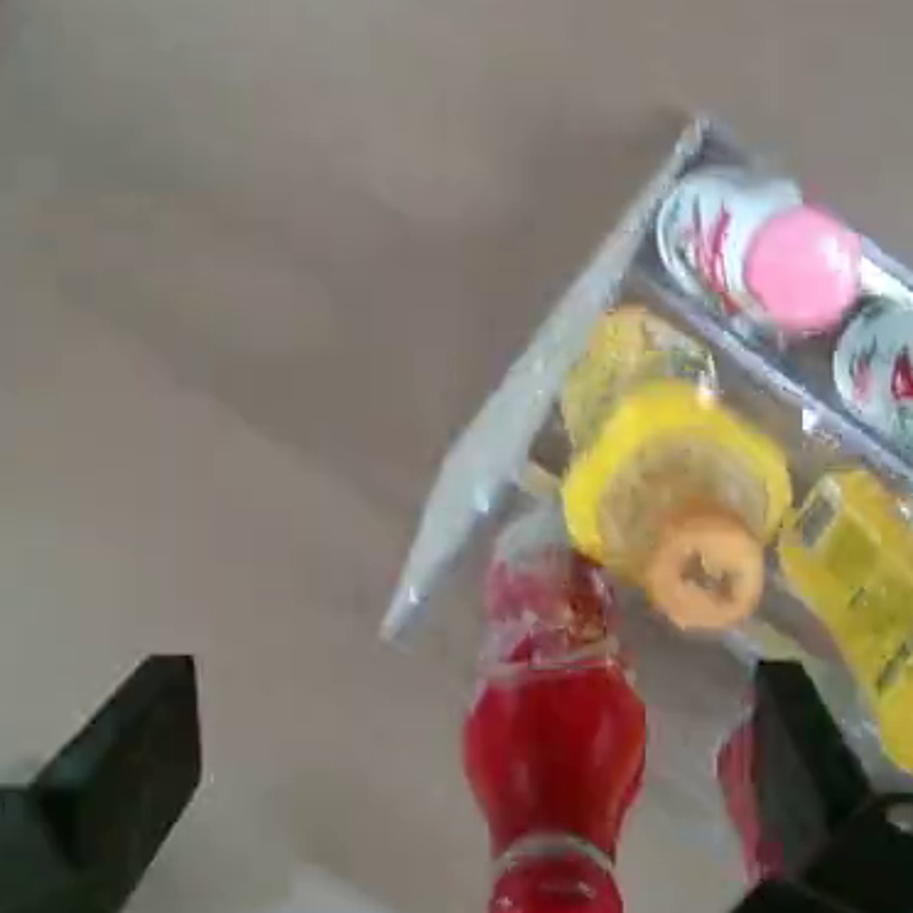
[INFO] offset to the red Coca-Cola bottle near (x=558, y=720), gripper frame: 1 centimeter right / 5 centimeters down / 8 centimeters forward.
